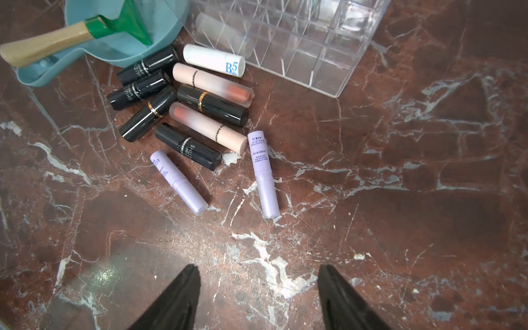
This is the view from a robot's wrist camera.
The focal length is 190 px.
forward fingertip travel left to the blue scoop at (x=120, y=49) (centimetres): 20.8
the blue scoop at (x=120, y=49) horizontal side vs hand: left
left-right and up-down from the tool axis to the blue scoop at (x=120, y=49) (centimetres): left by 17.7, up by 10.6
